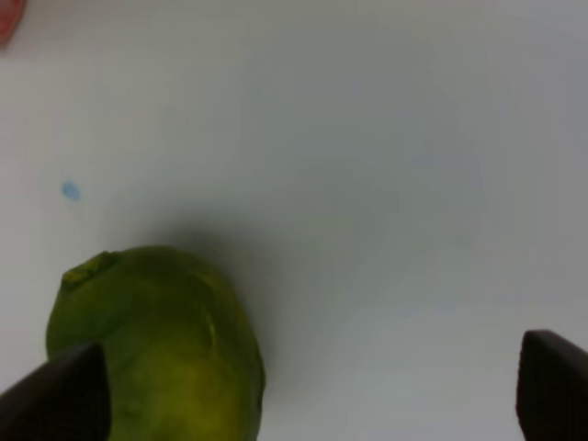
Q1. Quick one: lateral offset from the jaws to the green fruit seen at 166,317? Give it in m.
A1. Left: 0.043 metres

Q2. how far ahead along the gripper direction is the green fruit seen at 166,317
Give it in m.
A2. 0.047 metres

